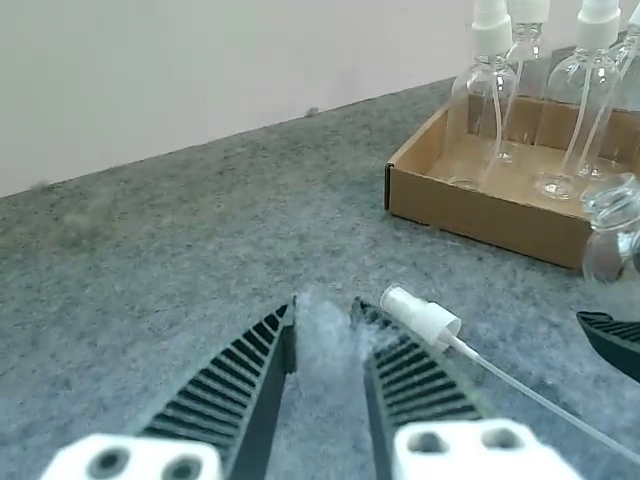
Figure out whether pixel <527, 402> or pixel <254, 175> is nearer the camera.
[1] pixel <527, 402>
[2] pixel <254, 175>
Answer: [1]
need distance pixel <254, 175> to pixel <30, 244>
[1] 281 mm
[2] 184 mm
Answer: [2]
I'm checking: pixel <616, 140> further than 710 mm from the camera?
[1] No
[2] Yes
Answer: [1]
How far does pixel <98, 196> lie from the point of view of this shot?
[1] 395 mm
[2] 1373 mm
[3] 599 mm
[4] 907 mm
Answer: [1]
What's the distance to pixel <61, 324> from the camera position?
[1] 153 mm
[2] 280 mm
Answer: [2]
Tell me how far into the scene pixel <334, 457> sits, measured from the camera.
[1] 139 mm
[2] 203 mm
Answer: [2]
